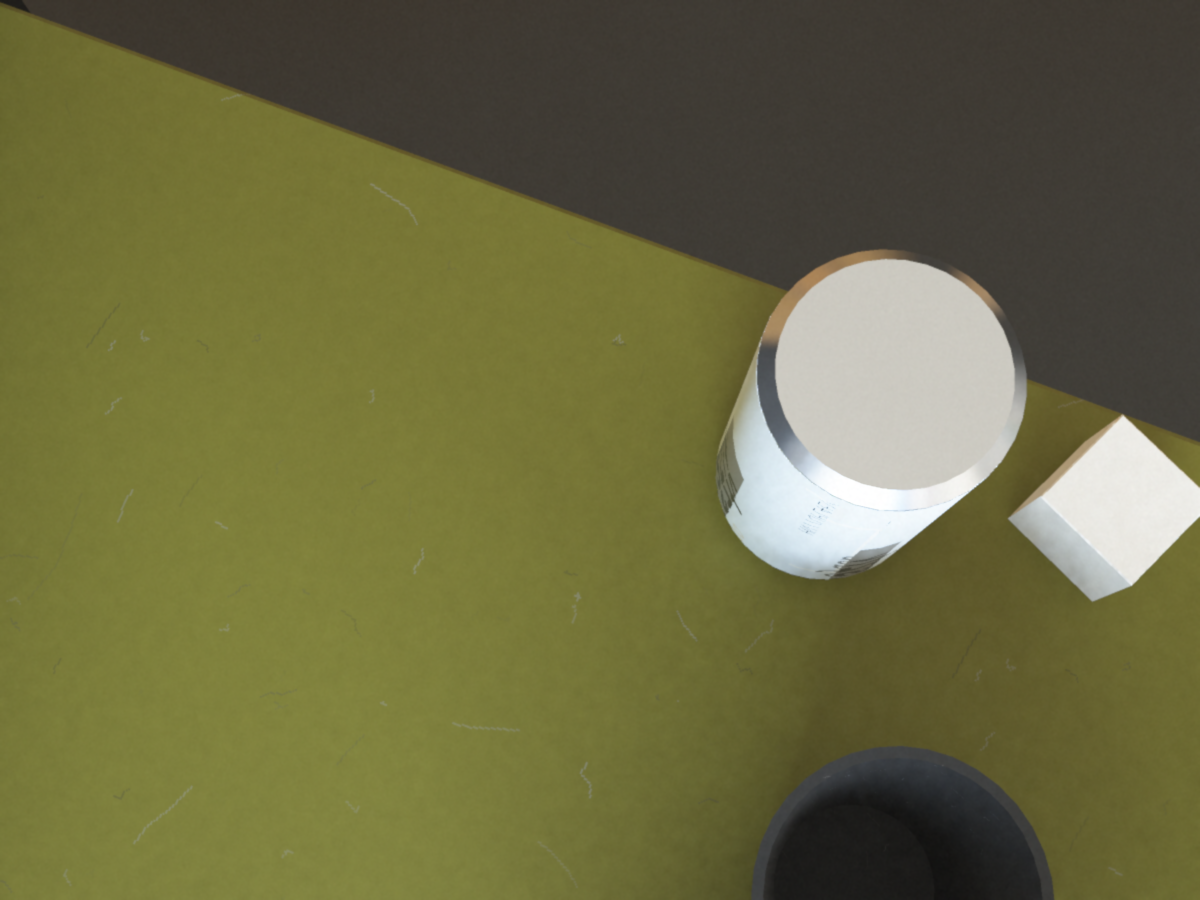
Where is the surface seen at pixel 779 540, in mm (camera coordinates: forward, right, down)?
(449, 51, 26)

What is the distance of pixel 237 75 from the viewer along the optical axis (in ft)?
4.265

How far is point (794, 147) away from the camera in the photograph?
1293 millimetres

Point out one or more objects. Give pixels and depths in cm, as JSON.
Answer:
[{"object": "block", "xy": [1109, 510], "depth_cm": 45.9}]

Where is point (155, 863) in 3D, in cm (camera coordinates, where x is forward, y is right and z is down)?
(46.7, -13.2, 12.3)

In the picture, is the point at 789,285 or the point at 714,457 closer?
the point at 714,457

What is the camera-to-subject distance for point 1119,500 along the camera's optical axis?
18.09 inches

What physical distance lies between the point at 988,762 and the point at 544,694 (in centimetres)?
13.7

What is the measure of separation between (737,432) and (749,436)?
2.1 centimetres

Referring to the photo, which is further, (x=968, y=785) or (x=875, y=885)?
(x=875, y=885)

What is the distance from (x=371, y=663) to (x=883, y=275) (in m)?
0.202

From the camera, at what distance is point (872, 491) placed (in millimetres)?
372

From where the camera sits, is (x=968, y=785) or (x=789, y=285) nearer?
(x=968, y=785)

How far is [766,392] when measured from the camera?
1.242 ft

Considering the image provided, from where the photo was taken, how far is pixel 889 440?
1.227ft

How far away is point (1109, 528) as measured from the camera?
0.458 m

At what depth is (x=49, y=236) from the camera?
0.511m

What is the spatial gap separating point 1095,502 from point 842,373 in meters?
0.124
